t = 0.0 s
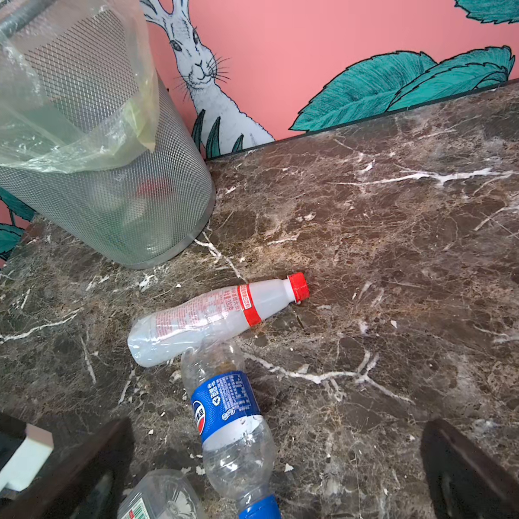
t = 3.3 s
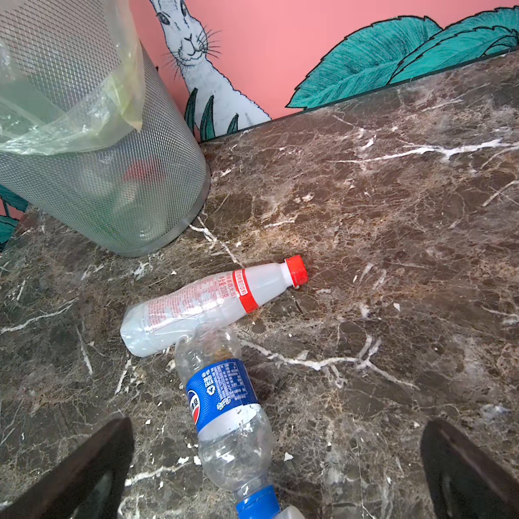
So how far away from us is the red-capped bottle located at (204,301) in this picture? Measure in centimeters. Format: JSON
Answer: {"estimate_cm": 29.8}
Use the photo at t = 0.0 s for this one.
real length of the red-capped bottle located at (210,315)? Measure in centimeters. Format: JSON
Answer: {"estimate_cm": 20.4}
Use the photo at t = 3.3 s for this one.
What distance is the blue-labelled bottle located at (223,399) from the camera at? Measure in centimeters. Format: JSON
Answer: {"estimate_cm": 24.0}
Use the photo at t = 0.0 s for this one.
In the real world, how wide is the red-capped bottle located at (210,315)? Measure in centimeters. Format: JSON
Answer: {"estimate_cm": 5.2}
